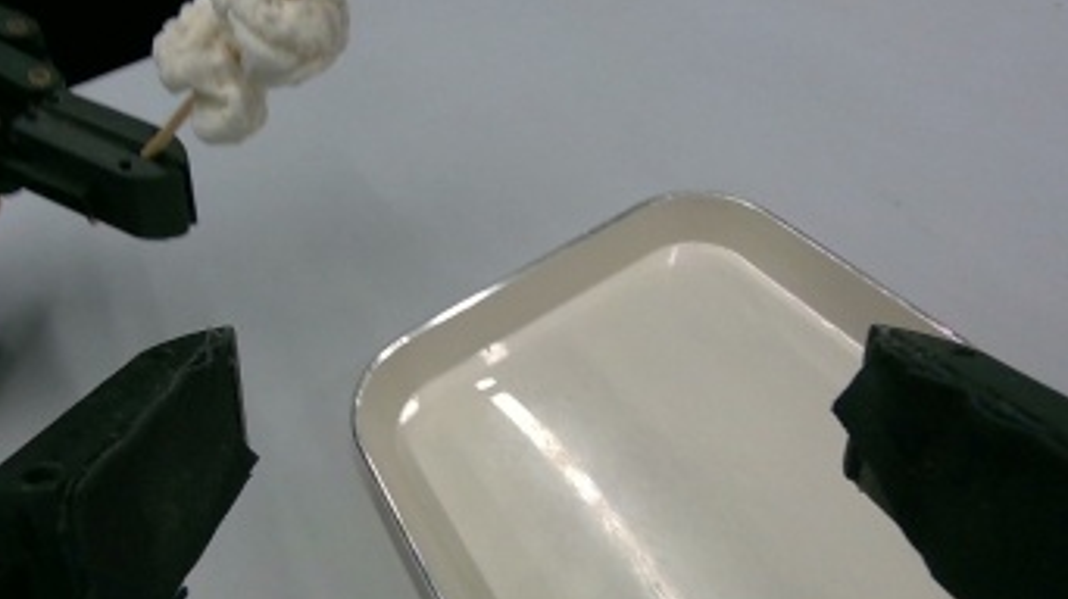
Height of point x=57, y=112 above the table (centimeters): 10.8
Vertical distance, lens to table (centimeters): 17.8
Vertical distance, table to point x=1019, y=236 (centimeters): 0.0
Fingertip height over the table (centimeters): 8.9
